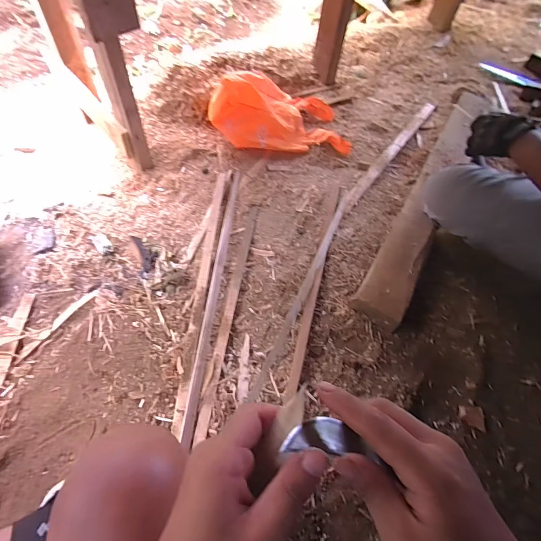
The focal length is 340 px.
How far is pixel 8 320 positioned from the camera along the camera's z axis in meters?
0.823

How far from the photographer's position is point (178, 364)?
2.496 ft

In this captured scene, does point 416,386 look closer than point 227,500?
No

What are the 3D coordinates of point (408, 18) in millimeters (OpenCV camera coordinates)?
(742, -1353, 1827)

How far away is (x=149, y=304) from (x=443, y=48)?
5.891 feet

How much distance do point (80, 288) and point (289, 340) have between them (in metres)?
0.548

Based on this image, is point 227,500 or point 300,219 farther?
point 300,219

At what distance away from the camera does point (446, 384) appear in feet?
2.575

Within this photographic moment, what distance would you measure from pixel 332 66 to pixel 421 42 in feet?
2.076

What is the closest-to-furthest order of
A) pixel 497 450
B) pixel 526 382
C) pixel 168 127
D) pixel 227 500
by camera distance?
1. pixel 227 500
2. pixel 497 450
3. pixel 526 382
4. pixel 168 127

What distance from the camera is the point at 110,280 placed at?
0.899m

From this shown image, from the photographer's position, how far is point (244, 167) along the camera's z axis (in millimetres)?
1159

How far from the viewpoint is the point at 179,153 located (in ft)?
3.779

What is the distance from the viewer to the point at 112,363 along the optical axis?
2.549ft

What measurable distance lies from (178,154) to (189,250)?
0.393m

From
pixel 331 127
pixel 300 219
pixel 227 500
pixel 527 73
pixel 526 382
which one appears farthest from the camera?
pixel 527 73

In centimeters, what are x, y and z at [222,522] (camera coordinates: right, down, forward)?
(-2.6, 13.6, 18.7)

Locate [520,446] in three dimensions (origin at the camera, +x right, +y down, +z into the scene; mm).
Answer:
(516, 364, 707)

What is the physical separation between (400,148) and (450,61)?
73.7 cm

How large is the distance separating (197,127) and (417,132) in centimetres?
82.7

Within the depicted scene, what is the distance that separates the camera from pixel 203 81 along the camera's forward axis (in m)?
1.226

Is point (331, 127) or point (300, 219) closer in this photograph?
point (300, 219)

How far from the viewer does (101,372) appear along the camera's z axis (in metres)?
0.768
